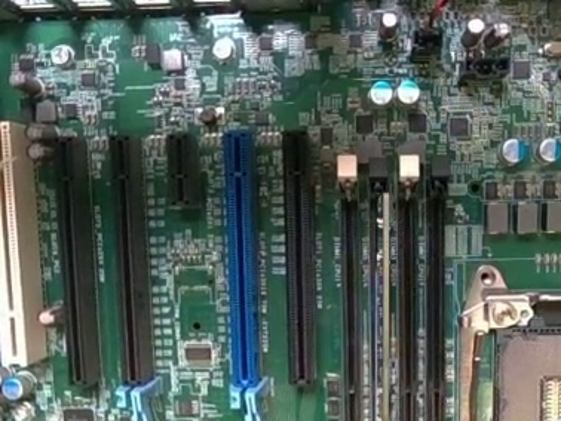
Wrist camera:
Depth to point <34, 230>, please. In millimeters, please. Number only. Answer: 222
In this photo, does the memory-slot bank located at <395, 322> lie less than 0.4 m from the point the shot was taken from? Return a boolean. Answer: true
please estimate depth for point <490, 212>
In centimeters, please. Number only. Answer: 19.9
